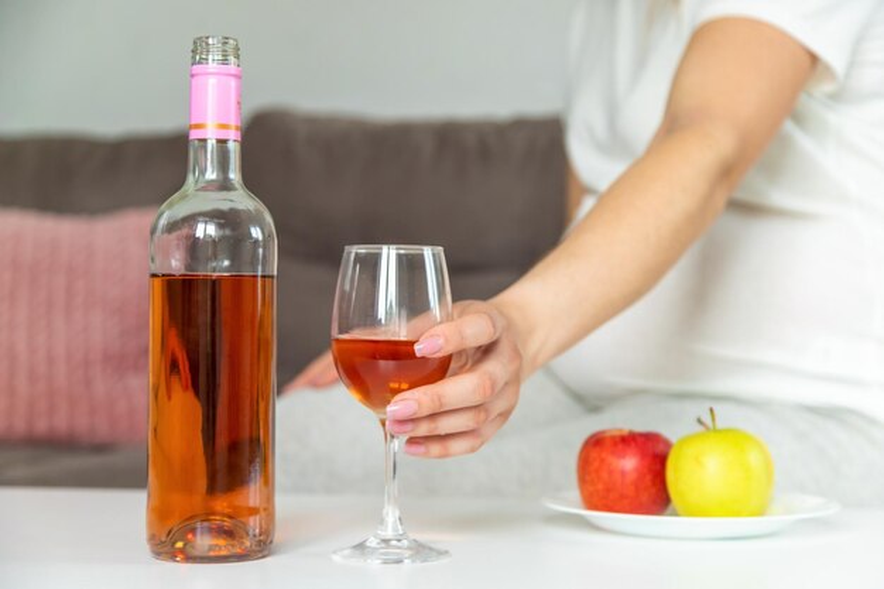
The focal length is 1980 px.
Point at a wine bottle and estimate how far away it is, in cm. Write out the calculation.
Pixel: (211, 338)
Edges: (211, 558), (215, 37)
Size in pixels = sqrt((215 - 211)**2 + (558 - 37)**2) = 521 px
Real size ~ 30.6 cm
Distance from the camera = focal length * real size / size in pixels = 1980 * 30.6 / 521 = 116.3 cm
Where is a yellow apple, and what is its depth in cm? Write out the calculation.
Pixel: (719, 473)
Edges: (667, 469), (773, 478)
Size in pixels = sqrt((773 - 667)**2 + (478 - 469)**2) = 106 px
Real size ~ 7.2 cm
Distance from the camera = focal length * real size / size in pixels = 1980 * 7.2 / 106 = 134.5 cm
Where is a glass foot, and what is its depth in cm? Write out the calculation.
Pixel: (390, 551)
Edges: (332, 552), (449, 552)
Size in pixels = 449 - 332 = 117 px
Real size ~ 7.1 cm
Distance from the camera = focal length * real size / size in pixels = 1980 * 7.1 / 117 = 120.2 cm
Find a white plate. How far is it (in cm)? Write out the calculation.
Pixel: (702, 526)
Edges: (547, 506), (838, 509)
Size in pixels = sqrt((838 - 547)**2 + (509 - 506)**2) = 291 px
Real size ~ 19.3 cm
Distance from the camera = focal length * real size / size in pixels = 1980 * 19.3 / 291 = 131.3 cm
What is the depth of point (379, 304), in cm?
117.7
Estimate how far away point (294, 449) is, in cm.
168.2
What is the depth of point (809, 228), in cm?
173.6
